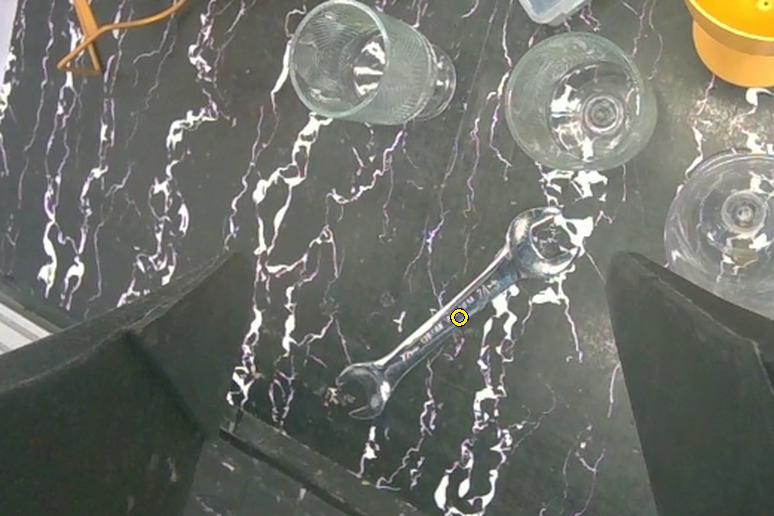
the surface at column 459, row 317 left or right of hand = right
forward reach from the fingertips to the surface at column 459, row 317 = 14.0 centimeters
